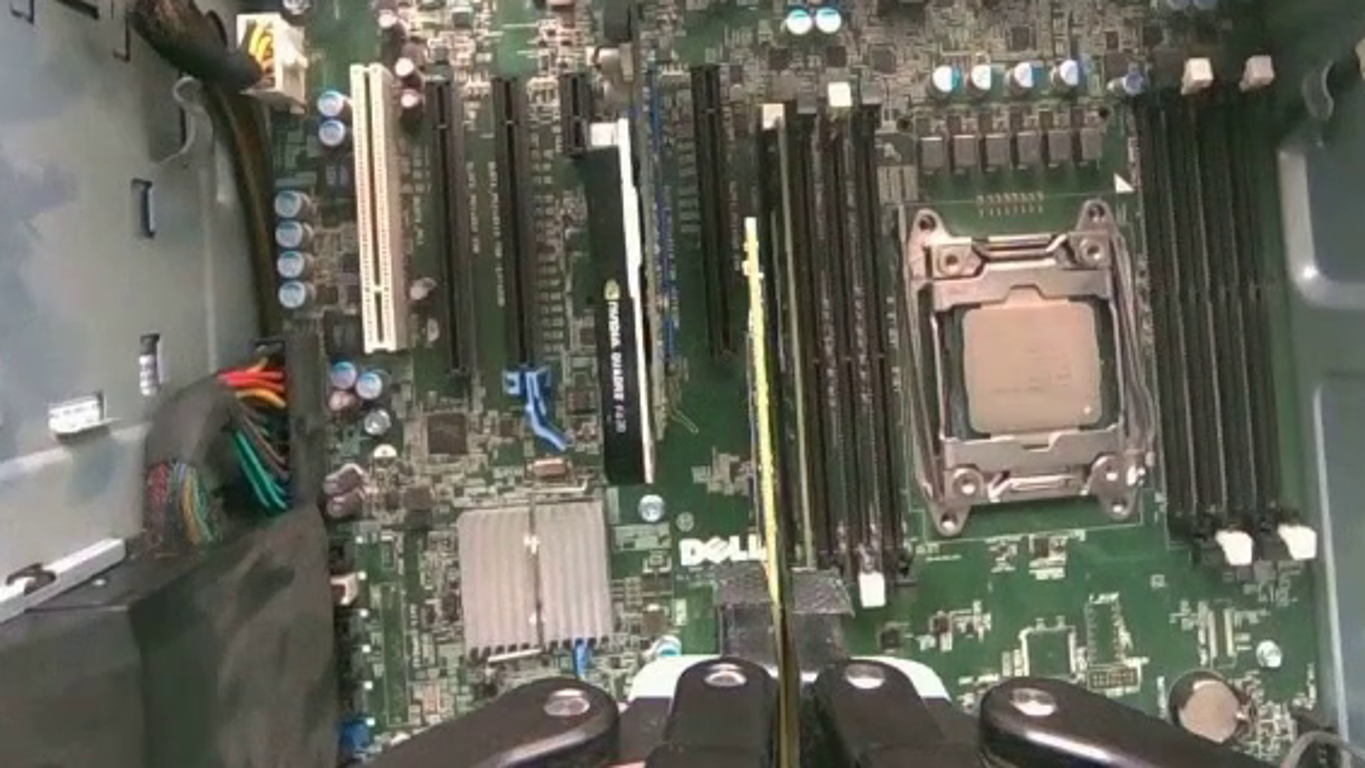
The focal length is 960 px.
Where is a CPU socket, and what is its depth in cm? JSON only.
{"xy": [1027, 394], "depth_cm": 29.9}
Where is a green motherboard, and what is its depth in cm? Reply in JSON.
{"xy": [1088, 595], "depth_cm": 30.5}
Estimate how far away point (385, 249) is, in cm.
28.1
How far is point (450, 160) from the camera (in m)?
0.288
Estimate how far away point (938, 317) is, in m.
0.302
